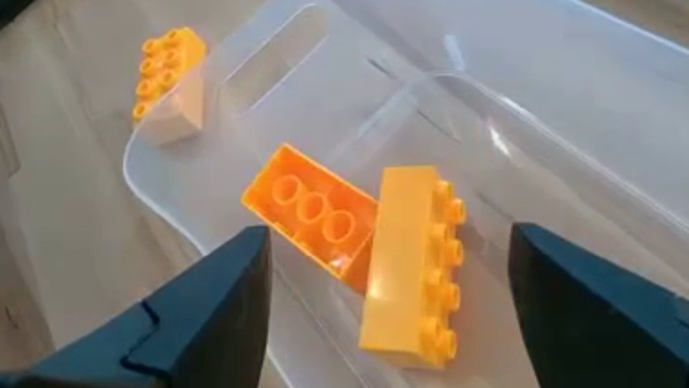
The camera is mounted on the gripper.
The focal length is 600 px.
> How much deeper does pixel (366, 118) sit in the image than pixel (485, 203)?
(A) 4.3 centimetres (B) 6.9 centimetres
A
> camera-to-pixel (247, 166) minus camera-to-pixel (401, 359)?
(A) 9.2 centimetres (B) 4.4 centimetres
A
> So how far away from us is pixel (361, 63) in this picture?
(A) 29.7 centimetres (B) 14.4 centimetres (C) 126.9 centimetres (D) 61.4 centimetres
A
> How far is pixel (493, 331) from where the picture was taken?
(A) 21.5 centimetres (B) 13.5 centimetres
A
